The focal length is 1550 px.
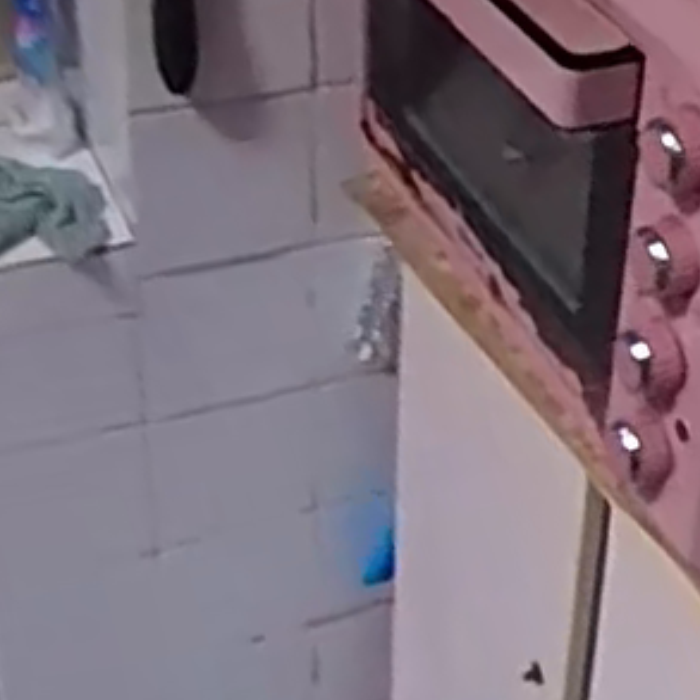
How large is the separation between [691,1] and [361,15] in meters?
0.515

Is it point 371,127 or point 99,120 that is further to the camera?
point 99,120

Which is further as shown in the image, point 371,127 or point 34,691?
point 34,691

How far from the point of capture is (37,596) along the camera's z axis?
1537mm

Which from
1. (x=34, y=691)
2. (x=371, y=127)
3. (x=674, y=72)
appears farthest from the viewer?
(x=34, y=691)

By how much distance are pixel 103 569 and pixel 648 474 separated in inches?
30.35

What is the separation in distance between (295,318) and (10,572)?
39.1 centimetres

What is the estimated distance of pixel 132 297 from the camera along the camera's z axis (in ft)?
4.277

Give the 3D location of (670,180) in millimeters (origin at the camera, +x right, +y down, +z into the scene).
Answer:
(157, -83, 747)

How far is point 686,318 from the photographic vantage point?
0.790 metres

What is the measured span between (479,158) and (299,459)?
34.6cm

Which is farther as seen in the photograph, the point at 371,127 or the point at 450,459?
the point at 450,459

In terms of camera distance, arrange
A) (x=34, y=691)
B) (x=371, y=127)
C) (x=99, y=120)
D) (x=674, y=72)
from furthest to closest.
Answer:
(x=34, y=691) → (x=99, y=120) → (x=371, y=127) → (x=674, y=72)

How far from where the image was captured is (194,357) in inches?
53.47

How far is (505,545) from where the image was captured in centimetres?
147.8

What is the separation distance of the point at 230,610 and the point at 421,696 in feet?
0.687

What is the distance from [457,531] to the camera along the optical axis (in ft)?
4.847

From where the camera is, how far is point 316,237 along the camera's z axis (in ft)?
4.210

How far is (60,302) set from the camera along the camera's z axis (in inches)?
50.54

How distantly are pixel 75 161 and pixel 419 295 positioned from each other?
0.317 m

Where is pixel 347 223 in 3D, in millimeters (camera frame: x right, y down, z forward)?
(-2, -104, 1274)

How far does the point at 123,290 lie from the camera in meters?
1.298

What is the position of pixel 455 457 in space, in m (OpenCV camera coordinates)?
(0.096, 0.097, 1.428)
